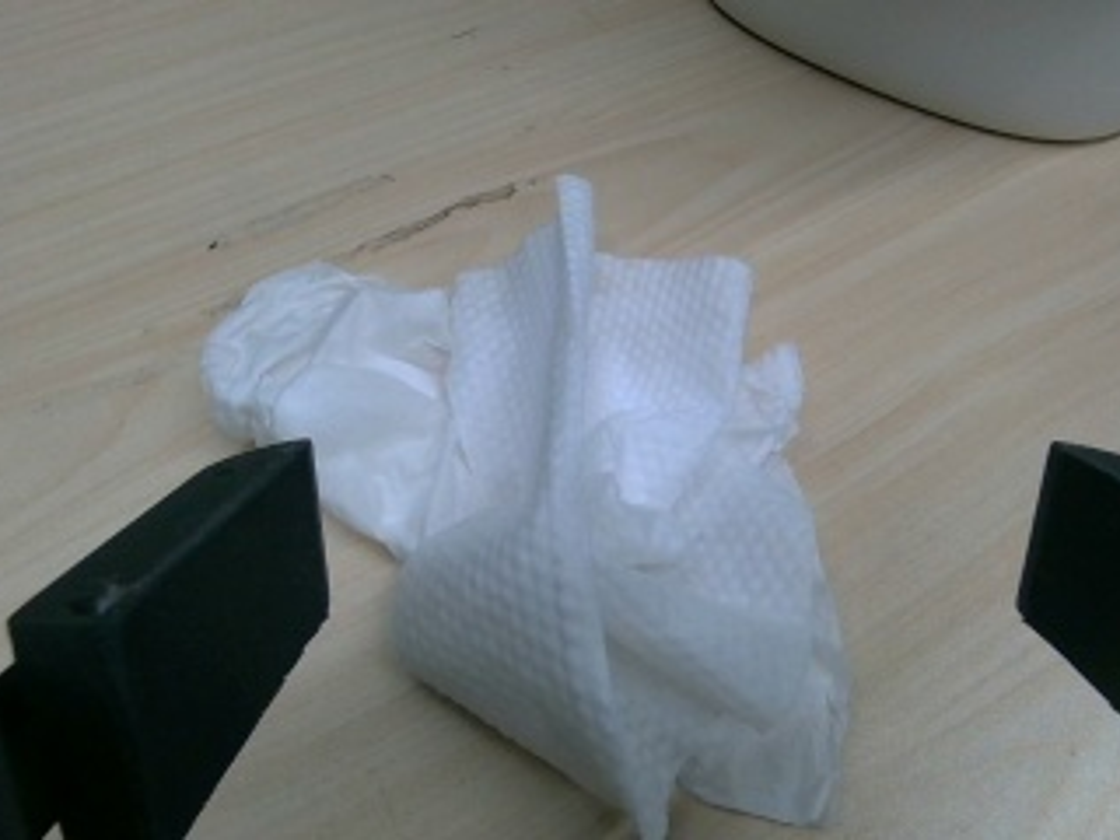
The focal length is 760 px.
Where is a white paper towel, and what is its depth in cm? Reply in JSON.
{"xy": [551, 628], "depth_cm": 12.2}
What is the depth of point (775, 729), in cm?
14.0
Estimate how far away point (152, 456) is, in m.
0.18
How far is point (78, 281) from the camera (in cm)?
20.6
